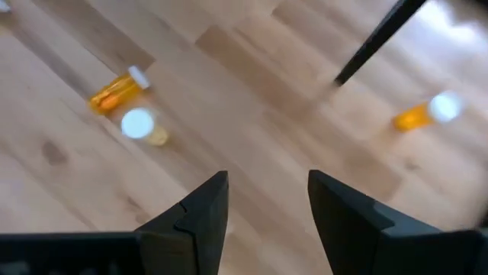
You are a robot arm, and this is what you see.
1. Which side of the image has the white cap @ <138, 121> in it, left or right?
left
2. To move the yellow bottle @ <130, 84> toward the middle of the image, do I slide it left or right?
right
